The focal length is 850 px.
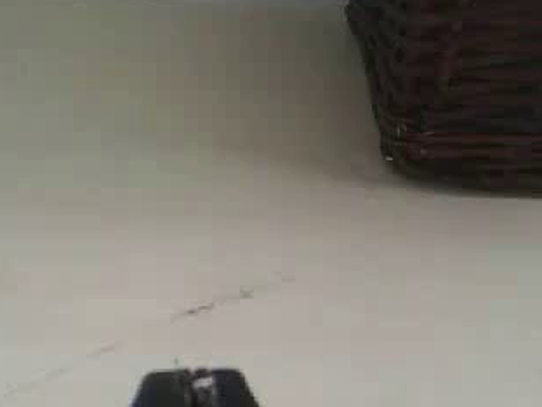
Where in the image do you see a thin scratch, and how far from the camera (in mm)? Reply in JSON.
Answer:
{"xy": [219, 301], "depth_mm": 392}

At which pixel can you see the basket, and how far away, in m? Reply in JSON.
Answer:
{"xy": [532, 54], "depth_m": 0.438}

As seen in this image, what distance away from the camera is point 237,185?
472mm

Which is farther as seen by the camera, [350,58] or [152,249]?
[350,58]

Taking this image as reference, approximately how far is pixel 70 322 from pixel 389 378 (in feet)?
0.456

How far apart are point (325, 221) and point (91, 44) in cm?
24.7

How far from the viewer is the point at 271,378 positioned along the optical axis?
35.7cm

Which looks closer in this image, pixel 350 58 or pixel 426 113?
pixel 426 113

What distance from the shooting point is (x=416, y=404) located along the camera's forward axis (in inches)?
13.95

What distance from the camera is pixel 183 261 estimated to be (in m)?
0.413

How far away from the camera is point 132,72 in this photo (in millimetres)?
569

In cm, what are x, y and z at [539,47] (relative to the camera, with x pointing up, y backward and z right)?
(7.6, -43.5, 12.9)

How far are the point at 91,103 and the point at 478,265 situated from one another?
9.94 inches

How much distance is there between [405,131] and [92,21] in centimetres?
27.3

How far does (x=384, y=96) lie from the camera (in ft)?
1.667

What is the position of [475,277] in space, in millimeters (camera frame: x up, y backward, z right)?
(-36, -426, 97)

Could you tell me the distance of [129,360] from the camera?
14.01 inches

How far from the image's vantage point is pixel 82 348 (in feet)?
1.176

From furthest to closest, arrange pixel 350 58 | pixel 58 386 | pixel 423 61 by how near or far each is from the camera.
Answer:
pixel 350 58
pixel 423 61
pixel 58 386
